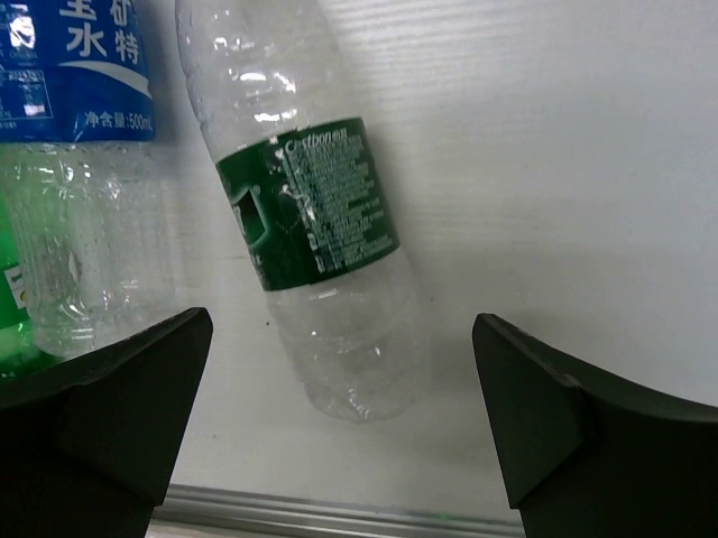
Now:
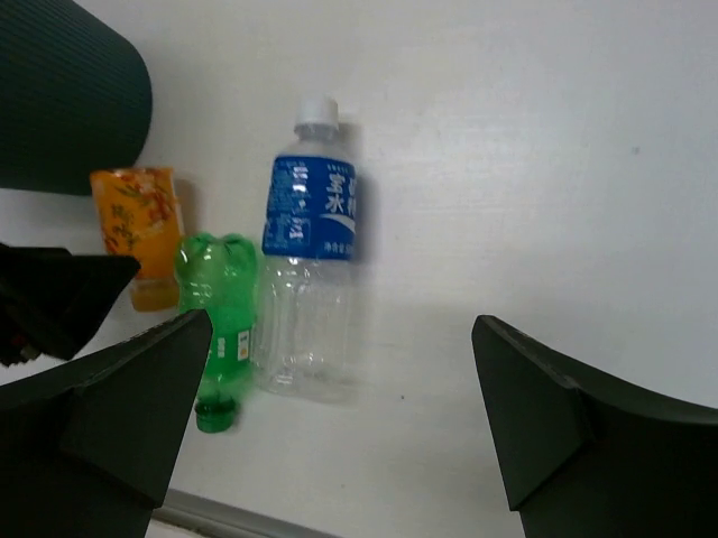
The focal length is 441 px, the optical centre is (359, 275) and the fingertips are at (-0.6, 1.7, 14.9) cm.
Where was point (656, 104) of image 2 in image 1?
out of view
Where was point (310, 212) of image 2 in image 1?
[39, 59]
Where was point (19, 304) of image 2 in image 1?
out of view
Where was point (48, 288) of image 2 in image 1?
out of view
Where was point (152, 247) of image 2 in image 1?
out of view
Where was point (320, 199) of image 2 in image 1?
[56, 36]
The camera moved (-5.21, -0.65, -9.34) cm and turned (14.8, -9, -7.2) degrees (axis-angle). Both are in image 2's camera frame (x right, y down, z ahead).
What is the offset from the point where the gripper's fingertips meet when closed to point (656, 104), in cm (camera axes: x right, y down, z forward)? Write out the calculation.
In image 1: out of view, so can't triangulate
Estimated depth ≈ 27.4 cm
Right of the camera ≈ 18.8 cm
Down from the camera ≈ -10.8 cm
From the fingertips = (right, down, depth) - fingertips = (18.8, -10.8, 27.4) - (-0.6, 1.7, 14.9) = (19.4, -12.5, 12.5) cm
Between the fingers? no
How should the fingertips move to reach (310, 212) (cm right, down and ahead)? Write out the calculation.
In image 1: (39, 59)
Lens distortion: small
With the camera's turn undone = (39, 59) rotated by (-14.8, 9, 7.2) degrees = (174, 171)
Disparity in x = 174 - 310 = -136 px
Pixels from centre = 174 - 359 = -185 px
Depth = (focal length * move right - pixels from centre * move ahead) / disparity = (441 * (-5.21) - (-185) * (-9.34)) / (-136) = (-2297.61 - 1727.9) / (-136) = -4025.51 / (-136) = 29.6 cm
Right of the camera = (x - centre x) * depth / focal length = (310 - 359) * 29.6 / 441 = -3.3 cm
Down from the camera = (y - centre y) * depth / focal length = (212 - 275) * 29.6 / 441 = -4.2 cm
From the fingertips = (right, down, depth) - fingertips = (-3.3, -4.2, 29.6) - (-0.6, 1.7, 14.9) = (-2.7, -5.9, 14.7) cm
Between the fingers? no
